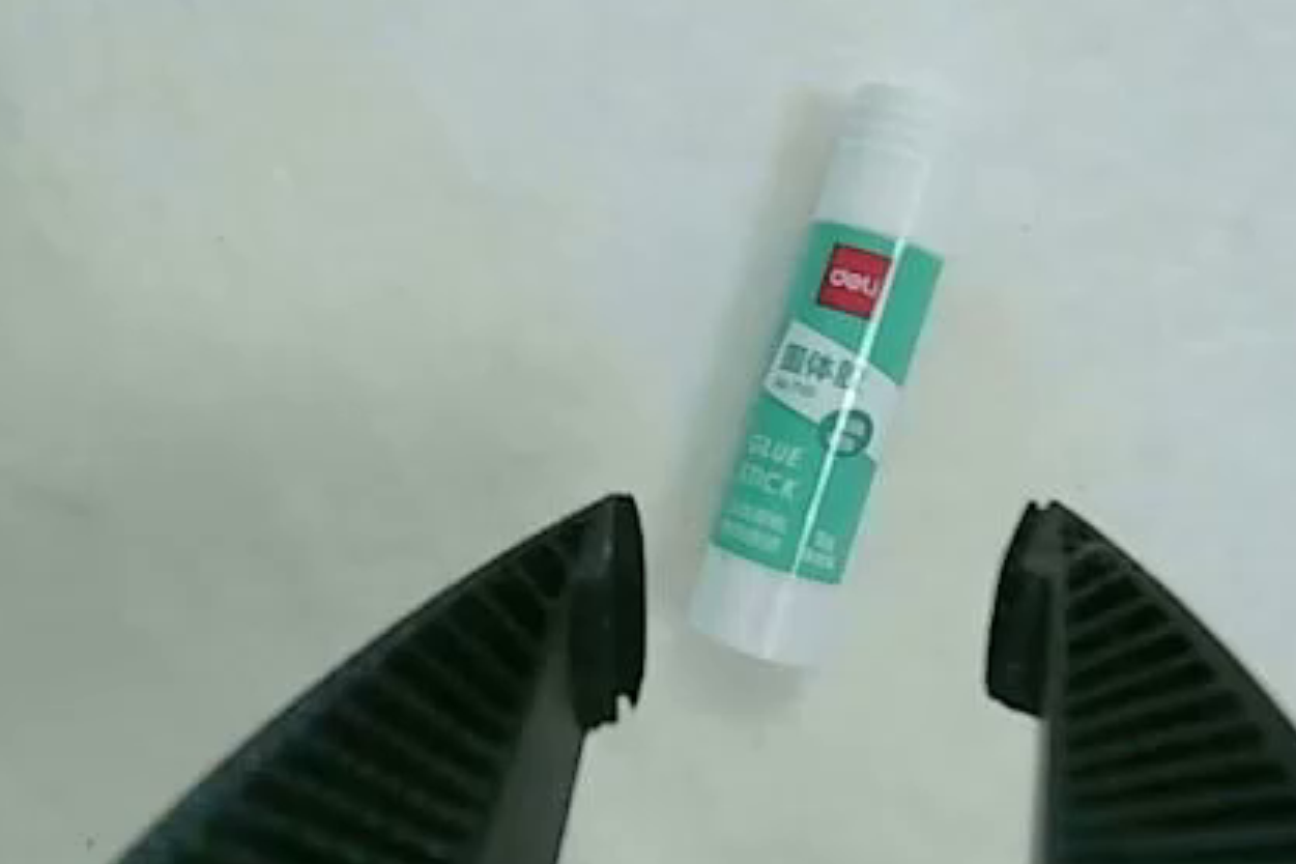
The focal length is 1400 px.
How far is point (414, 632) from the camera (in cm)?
11.1
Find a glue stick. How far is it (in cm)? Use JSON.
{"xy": [862, 287], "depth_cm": 20.3}
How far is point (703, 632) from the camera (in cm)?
20.6
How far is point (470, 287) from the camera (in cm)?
21.7
